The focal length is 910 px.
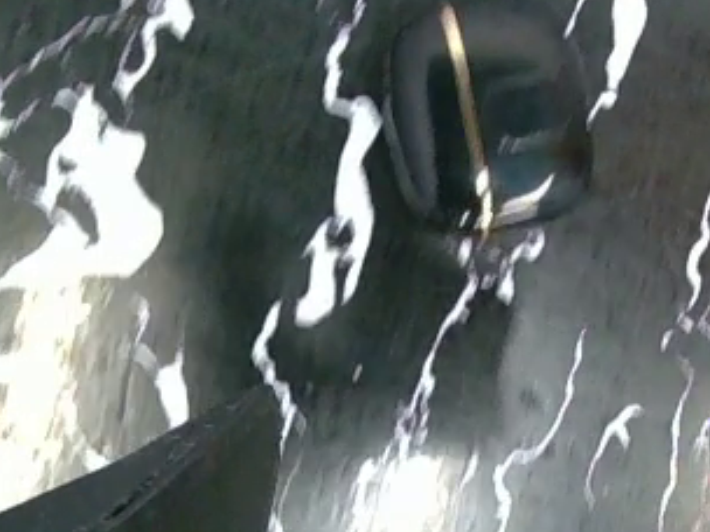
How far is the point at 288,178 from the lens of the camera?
0.216m

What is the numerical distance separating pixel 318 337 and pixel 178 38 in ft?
0.242

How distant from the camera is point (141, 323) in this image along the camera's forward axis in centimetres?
21.4

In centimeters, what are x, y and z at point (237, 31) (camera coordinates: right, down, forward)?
(-2.6, -5.3, 21.3)

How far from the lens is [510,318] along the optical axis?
222mm

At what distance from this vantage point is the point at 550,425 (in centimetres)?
22.5

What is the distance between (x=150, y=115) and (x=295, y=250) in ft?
0.142

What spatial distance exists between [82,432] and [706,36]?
7.02 inches

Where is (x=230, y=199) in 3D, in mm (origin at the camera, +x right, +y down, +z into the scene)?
(-28, -15, 215)

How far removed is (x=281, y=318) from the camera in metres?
0.217

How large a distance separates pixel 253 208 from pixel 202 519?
0.109 m

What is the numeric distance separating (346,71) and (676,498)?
0.137 m

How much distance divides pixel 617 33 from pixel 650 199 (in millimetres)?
42

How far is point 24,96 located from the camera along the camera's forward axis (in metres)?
0.210

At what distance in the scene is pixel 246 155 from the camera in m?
0.215

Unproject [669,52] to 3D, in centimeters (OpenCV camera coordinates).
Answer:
(7.9, -5.4, 22.3)

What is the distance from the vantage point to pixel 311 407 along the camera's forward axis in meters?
0.219

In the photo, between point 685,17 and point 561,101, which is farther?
point 685,17

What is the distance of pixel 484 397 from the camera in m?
0.223
